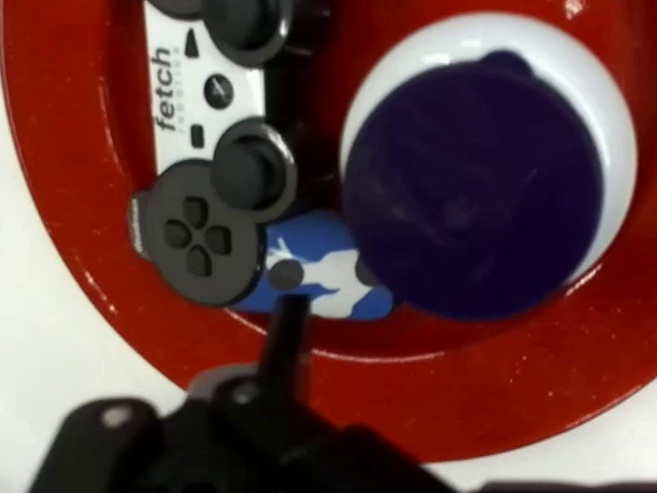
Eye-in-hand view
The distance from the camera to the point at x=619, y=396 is 23.2 centimeters.
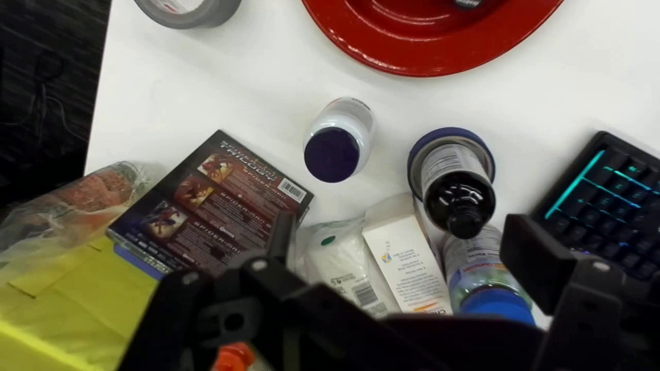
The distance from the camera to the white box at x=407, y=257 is 43.1 centimeters.
